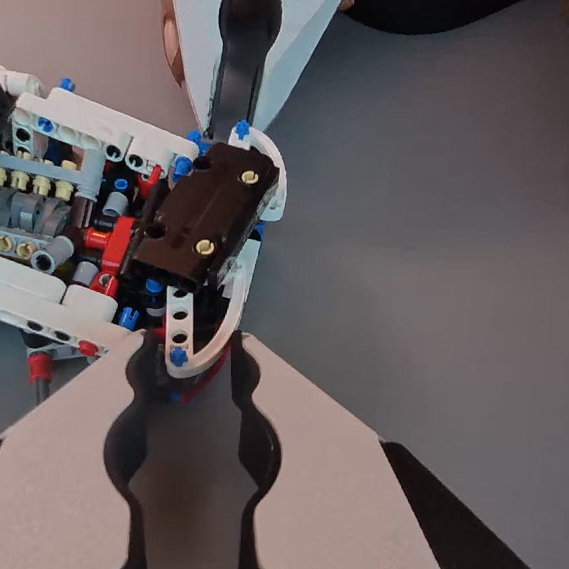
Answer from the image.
- If you measured from the camera, would the spot at [361, 289] or the spot at [310, 536] be closer?
- the spot at [310, 536]
- If I'm looking through this camera, how far away is the spot at [560, 356]? I need it in inches. A rough figure will do.
- 9 inches
- Tell me the distance from the viewpoint to the spot at [176, 474]. I need it in inches. A rough figure will do.
- 6 inches
- Estimate the camera's range to the spot at [567, 369]. I need it in inches. A rough figure will do.
- 8 inches
- how far is it the spot at [560, 356] to the spot at [176, 474]
I need it in inches. A rough figure will do.
- 6 inches
- If I'm looking through this camera, how far away is the spot at [328, 110]? I need it in inches. A rough figure will do.
- 11 inches
- Please give distance of the spot at [328, 110] from the spot at [50, 549]. I need it in inches. A rough figure will do.
- 10 inches
